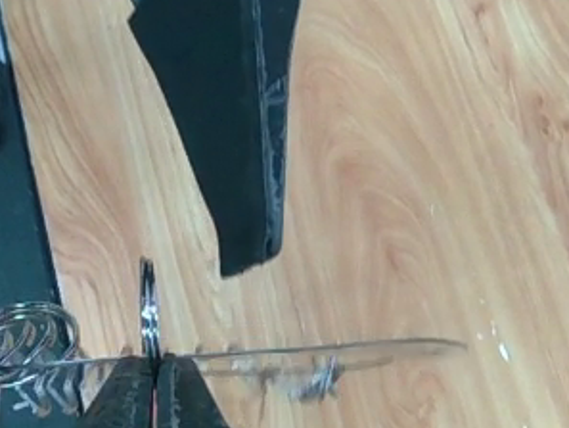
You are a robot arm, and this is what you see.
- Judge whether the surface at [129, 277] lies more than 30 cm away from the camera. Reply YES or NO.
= YES
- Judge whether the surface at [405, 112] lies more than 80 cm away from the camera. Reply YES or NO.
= NO
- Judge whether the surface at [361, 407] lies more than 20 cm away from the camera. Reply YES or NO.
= YES
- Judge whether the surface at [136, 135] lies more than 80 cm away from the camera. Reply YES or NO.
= NO
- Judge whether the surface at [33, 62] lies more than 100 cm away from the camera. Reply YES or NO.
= NO
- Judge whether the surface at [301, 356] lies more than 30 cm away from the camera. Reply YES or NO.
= YES
